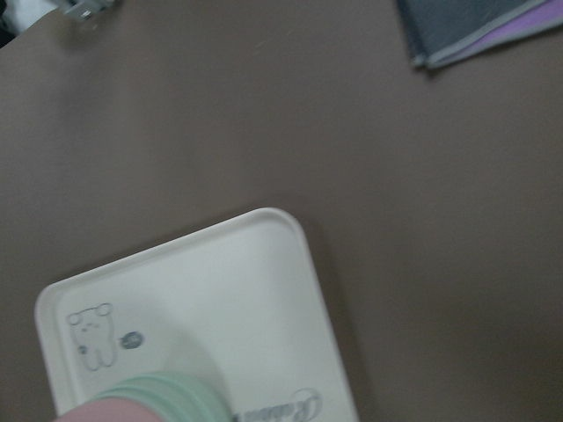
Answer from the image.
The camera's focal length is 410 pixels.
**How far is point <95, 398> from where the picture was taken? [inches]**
12

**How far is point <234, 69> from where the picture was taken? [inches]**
15

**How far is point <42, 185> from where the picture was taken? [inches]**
18

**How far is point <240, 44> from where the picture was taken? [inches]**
14

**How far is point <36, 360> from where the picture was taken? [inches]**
18

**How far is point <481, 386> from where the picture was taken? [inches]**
12

